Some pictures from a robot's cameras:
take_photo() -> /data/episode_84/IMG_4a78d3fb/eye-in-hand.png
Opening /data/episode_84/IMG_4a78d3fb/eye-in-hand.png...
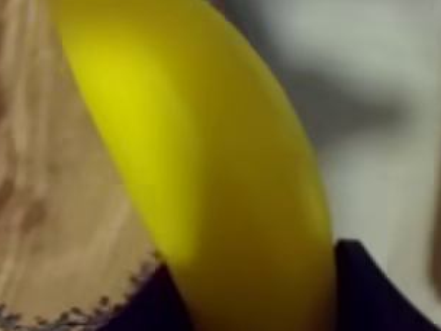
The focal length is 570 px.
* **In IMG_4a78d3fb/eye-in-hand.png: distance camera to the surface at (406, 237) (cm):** 33.1
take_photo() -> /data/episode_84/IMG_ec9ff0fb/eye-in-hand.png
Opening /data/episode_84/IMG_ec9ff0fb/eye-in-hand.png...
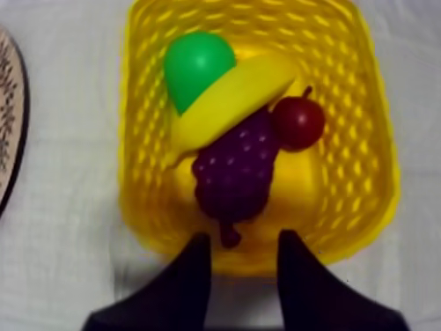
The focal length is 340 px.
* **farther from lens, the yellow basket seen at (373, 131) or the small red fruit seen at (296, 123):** small red fruit
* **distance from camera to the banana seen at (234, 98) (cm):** 24.4
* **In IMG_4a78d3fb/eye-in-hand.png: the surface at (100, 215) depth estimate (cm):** 34.6
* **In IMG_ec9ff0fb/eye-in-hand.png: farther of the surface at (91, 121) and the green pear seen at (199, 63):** surface at (91, 121)
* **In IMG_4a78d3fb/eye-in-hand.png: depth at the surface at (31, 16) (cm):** 33.0
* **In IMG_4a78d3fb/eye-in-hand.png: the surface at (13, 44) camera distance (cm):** 33.5
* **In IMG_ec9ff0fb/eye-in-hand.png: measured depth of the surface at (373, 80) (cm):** 22.4
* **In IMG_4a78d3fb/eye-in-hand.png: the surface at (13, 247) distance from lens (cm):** 35.9
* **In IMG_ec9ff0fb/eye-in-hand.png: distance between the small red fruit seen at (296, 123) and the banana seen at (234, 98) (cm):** 6.0
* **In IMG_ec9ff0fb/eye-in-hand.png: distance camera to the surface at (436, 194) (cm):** 31.2
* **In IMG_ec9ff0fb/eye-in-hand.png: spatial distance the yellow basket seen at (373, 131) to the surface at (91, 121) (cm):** 24.3
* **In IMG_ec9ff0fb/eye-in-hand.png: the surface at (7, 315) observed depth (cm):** 25.5
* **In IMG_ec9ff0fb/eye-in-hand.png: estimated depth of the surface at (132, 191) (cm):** 20.2
